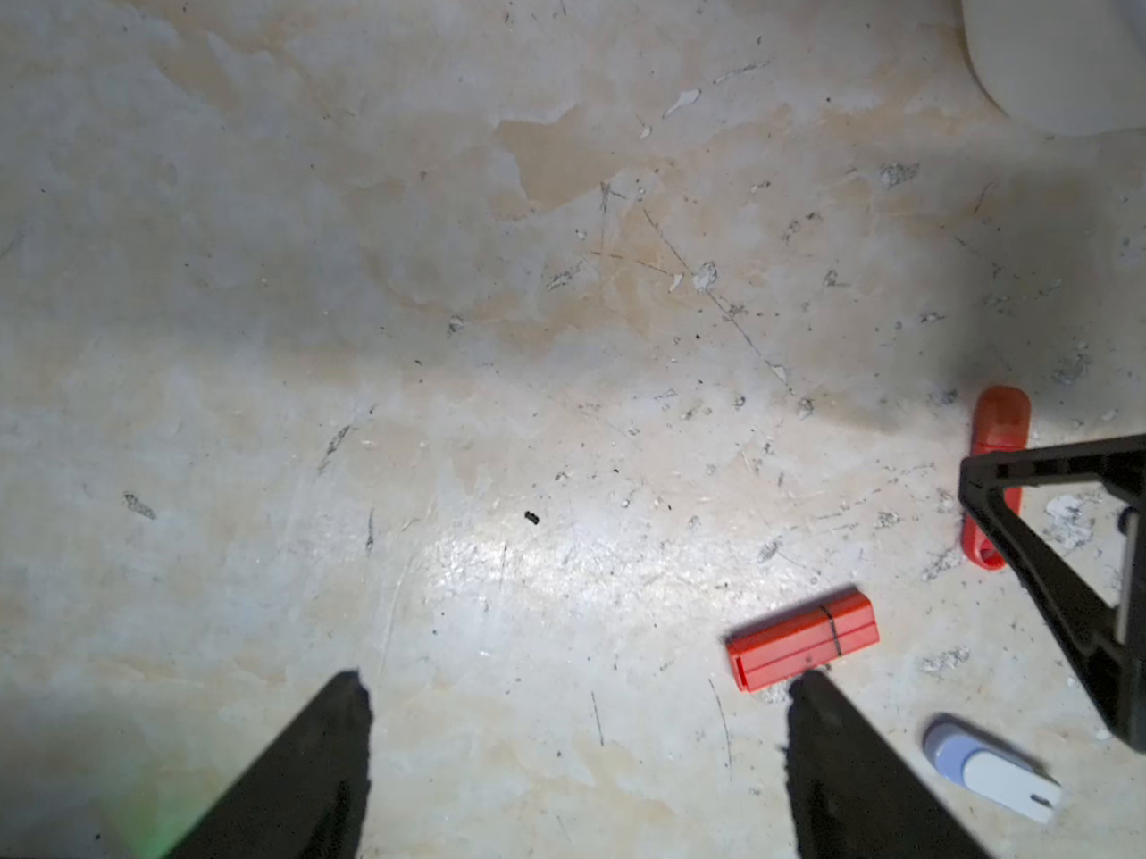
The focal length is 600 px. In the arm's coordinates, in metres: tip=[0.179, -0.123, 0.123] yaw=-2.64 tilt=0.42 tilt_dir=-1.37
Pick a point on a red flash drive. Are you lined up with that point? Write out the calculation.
Red flash drive: pixel (1001, 411)
Where the gripper would land: (559, 489)
Offset right in the image ~ 0.161 m
Offset up in the image ~ 0.023 m
Image right, in the arm's axes = (cos(yaw), sin(yaw)) = (cos(-2.64), sin(-2.64)) = (-0.877, -0.481)
Image up, in the arm's axes = (-sin(yaw), cos(yaw)) = (0.481, -0.877)
Move = offset right * image right + offset up * image up = 0.161 * (-0.877, -0.481) + 0.023 * (0.481, -0.877) = (-0.130, -0.098) m
New position = tip + move = (0.179, -0.123) + (-0.130, -0.098) = (0.049, -0.221) m
Distance to move = sqrt((-0.130)**2 + (-0.098)**2) = 0.163 m
Lined up (within 0.02 m)? 0.163 >= 0.02, so no
